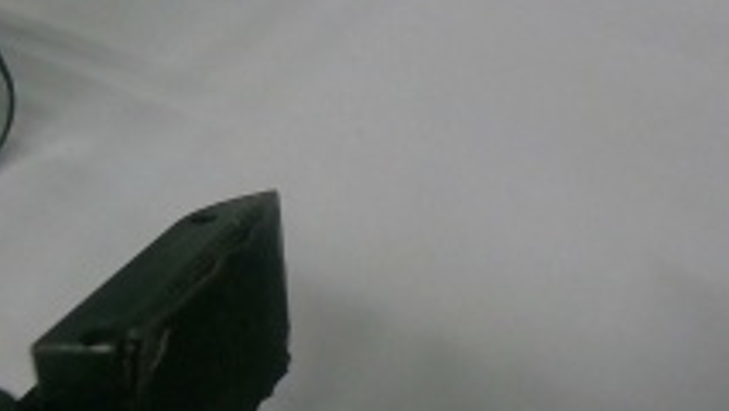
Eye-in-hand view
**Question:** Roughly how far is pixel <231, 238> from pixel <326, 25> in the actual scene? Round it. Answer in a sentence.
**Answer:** It's about 13cm.

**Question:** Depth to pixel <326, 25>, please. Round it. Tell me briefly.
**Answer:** Maybe 20cm.

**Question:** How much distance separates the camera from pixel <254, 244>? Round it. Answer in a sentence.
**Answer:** I'd say 8cm.

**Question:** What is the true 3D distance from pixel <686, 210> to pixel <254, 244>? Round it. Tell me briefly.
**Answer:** Approximately 11cm.

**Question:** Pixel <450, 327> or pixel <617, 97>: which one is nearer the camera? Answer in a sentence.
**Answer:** Pixel <450, 327> is nearer.

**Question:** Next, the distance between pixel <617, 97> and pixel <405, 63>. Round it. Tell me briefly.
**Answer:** Estimated: 5cm.

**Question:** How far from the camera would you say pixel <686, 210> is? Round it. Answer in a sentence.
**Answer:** That's 15cm.

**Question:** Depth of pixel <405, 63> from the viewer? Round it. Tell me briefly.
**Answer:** 19cm.

